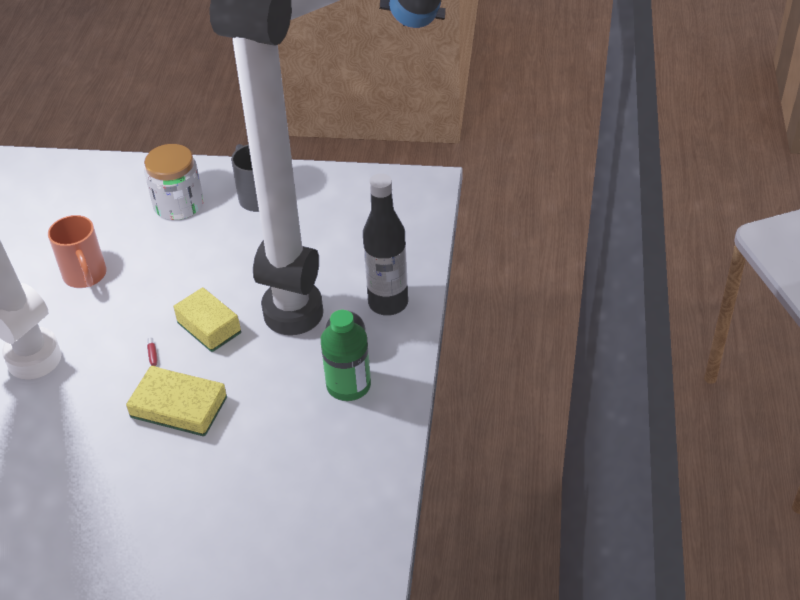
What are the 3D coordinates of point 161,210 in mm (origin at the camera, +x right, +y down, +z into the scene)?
(-379, -142, 1853)

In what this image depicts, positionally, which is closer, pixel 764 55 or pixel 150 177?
pixel 150 177

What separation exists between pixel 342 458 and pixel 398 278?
0.281m

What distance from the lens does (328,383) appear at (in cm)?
158.7

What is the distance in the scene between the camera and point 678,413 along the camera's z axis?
8.692 feet

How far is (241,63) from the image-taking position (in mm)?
1381

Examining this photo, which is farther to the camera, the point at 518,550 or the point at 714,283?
the point at 714,283

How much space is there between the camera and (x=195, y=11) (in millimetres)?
3907

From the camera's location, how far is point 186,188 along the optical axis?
1.827 m

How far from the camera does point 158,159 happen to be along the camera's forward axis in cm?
182.3

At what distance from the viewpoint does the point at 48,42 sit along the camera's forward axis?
12.496ft

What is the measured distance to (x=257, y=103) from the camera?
4.642 ft

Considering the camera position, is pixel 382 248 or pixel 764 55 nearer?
pixel 382 248

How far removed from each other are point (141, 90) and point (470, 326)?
4.640 feet

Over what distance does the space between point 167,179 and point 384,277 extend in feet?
1.323

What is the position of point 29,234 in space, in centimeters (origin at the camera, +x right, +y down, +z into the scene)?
(-59.0, -10.4, 185.8)

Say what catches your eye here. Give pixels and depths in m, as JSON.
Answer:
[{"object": "sponge", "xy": [207, 319], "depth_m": 1.660}, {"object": "mug", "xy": [77, 251], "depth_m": 1.711}]

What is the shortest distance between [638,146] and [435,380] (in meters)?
0.585
